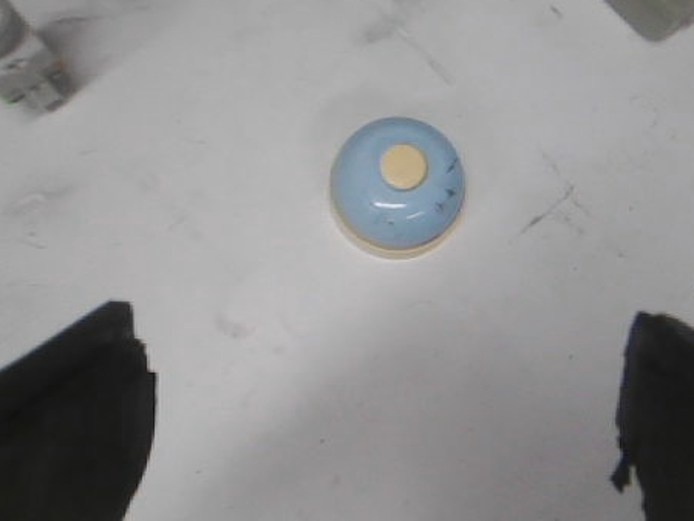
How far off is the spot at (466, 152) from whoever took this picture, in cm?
35.3 cm.

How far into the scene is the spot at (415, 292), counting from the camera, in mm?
The camera is 340 mm from the spot at (415, 292).

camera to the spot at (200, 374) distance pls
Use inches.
That's 13.2 in.

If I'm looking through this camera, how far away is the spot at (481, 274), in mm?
The spot at (481, 274) sits about 341 mm away.

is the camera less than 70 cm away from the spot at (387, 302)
Yes.

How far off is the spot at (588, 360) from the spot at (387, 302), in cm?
Somewhere around 9.2 cm.

